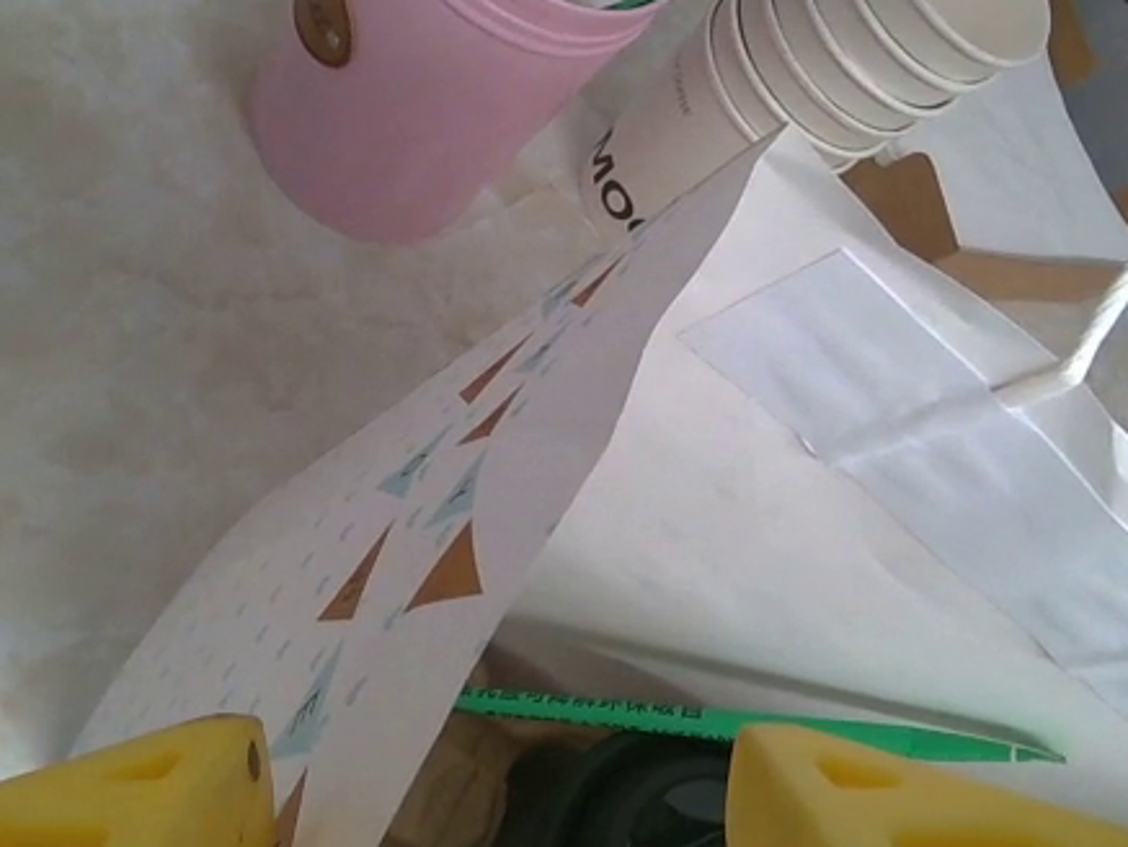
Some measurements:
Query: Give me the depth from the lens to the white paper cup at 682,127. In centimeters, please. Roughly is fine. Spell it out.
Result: forty-one centimetres
